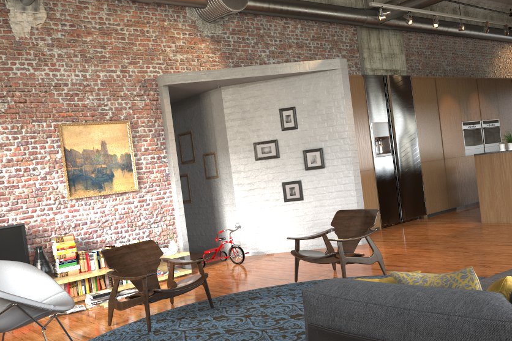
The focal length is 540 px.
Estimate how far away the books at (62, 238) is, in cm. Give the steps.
Edges: (50, 240), (74, 237)
Physical span: about 32.6 cm
Span in pixels = sqrt((74 - 50)^2 + (240 - 237)^2) = 24 px
Distance from the camera = focal length * physical span / span in pixels = 540 * 32.6 / 24 = 733.5 cm
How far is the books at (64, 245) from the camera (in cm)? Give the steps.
Edges: (52, 247), (75, 243)
Physical span: about 31.7 cm
Span in pixels = sqrt((75 - 52)^2 + (247 - 243)^2) = 23 px
Distance from the camera = focal length * physical span / span in pixels = 540 * 31.7 / 23 = 744.3 cm
